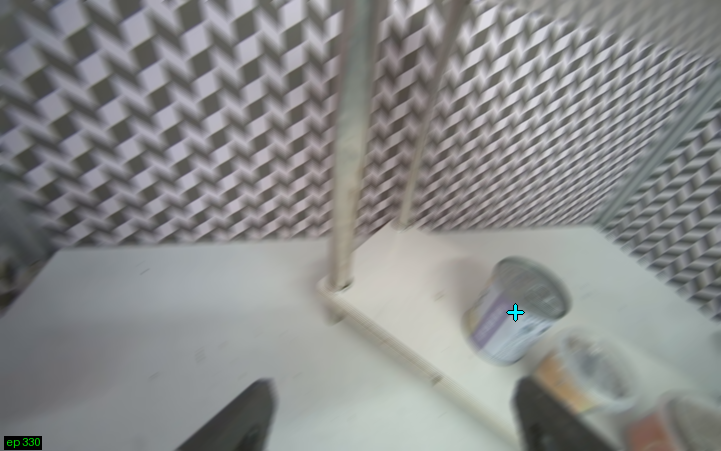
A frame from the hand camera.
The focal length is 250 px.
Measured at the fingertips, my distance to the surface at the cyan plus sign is 20.0 cm.
